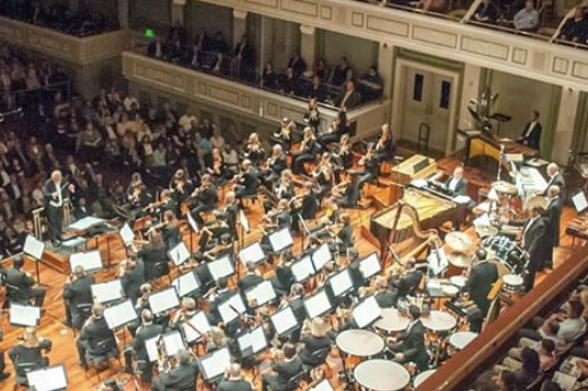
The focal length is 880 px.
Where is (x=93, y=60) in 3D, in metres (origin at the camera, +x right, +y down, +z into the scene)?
(-4.75, -3.19, 21.07)

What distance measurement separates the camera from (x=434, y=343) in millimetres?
10400

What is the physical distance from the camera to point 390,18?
1566 cm

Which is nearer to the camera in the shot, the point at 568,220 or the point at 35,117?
the point at 568,220

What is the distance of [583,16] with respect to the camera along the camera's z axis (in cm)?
1430

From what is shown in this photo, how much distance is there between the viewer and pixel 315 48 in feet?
62.0

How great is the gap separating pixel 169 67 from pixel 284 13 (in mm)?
3532

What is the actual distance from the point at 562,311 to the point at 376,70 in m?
10.5

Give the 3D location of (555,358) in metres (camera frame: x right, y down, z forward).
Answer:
(2.17, 1.35, 7.20)

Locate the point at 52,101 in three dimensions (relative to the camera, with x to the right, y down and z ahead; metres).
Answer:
(-5.38, -2.09, 19.74)

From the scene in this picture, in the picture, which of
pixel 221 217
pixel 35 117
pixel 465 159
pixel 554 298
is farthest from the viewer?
pixel 35 117

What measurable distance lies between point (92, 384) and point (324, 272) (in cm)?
348

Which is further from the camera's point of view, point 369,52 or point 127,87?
point 127,87

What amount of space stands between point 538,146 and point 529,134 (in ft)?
0.99

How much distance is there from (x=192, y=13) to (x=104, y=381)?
1249 cm

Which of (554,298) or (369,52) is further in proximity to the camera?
(369,52)

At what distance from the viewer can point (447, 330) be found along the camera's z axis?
32.5 ft

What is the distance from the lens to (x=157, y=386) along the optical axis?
9629mm

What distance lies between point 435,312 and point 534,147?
248 inches

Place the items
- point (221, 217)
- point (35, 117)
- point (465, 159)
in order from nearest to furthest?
point (221, 217) → point (465, 159) → point (35, 117)

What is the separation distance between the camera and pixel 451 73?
55.8ft

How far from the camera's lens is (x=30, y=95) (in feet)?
64.9

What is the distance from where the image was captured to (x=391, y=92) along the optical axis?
58.6 feet
